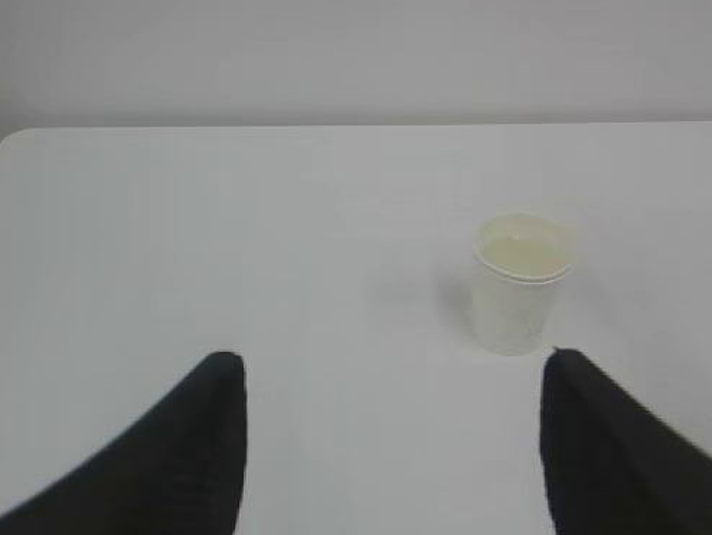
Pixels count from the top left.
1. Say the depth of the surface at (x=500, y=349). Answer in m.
The depth is 0.509 m.
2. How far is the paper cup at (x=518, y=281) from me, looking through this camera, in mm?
Close to 461 mm.
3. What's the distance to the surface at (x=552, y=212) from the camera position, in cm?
63.6 cm or so.
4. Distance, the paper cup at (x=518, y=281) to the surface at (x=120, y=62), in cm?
Looks like 46.6 cm.
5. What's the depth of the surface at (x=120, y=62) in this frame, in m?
I'd estimate 0.701 m.
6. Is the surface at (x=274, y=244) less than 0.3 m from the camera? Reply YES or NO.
NO.
